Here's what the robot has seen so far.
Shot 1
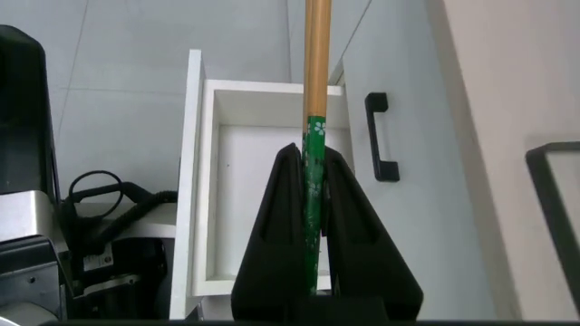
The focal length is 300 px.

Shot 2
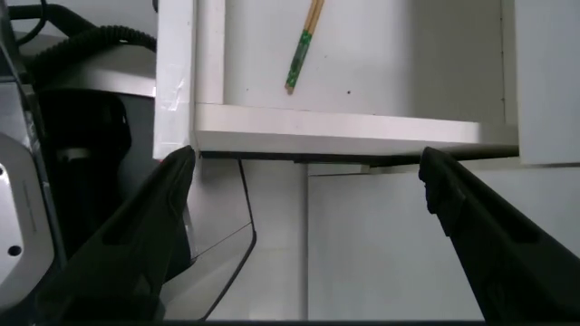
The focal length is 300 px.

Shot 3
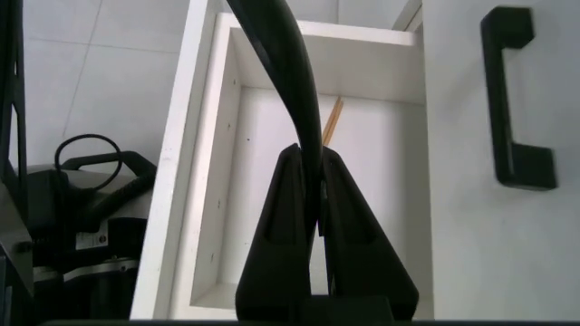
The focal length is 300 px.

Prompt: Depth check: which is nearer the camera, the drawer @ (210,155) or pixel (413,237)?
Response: The drawer @ (210,155).

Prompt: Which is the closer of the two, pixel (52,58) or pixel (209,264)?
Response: Pixel (209,264).

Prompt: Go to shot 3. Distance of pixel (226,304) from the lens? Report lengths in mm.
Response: 287 millimetres.

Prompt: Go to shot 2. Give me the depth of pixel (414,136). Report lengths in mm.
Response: 219 millimetres.

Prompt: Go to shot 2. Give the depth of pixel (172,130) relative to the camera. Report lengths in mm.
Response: 152 millimetres.

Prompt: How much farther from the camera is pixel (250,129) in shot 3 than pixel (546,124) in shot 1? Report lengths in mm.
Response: 260 millimetres.

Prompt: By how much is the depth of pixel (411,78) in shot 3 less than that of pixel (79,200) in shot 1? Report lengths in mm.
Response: 271 millimetres.

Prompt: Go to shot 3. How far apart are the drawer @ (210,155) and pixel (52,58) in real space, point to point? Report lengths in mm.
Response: 916 millimetres.

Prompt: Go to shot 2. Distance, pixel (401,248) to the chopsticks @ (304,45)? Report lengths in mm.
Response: 250 millimetres.

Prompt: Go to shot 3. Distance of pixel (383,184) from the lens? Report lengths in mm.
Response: 413 millimetres.

